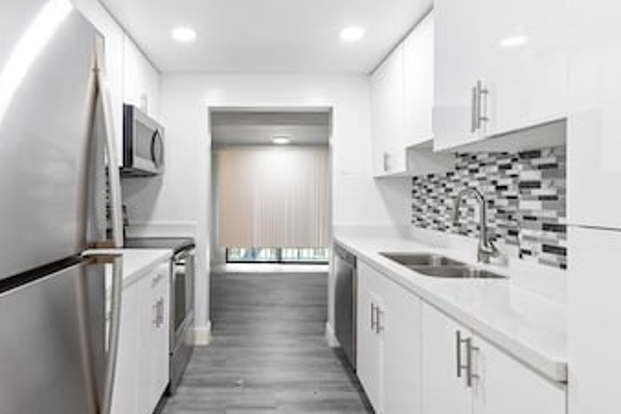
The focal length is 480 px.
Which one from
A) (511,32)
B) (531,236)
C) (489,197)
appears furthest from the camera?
(489,197)

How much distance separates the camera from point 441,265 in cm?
285

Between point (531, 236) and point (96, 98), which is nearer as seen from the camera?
point (96, 98)

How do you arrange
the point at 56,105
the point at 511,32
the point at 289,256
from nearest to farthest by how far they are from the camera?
the point at 56,105 < the point at 511,32 < the point at 289,256

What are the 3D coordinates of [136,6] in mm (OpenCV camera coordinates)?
(-977, -1119, 2569)

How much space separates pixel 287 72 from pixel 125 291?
2.68 meters

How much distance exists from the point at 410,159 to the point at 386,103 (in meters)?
0.60

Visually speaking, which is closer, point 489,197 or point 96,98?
point 96,98

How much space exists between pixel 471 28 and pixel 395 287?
109 cm

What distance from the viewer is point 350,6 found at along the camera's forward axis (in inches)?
105

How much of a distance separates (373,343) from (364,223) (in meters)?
1.59

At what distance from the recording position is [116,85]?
2.71 meters

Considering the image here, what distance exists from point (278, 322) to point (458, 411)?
325 centimetres

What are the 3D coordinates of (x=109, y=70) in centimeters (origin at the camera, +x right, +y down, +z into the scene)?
(-112, -76, 254)

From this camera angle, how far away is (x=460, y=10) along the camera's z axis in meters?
1.76

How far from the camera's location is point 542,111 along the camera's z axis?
48.3 inches

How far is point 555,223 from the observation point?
6.45 feet

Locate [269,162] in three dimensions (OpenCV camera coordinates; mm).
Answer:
(-555, -561, 6039)

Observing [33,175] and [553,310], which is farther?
[553,310]

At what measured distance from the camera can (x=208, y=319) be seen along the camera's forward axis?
14.0 ft

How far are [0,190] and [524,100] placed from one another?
4.02ft

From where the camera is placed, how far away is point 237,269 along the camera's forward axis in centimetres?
641

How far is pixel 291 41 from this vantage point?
326 centimetres
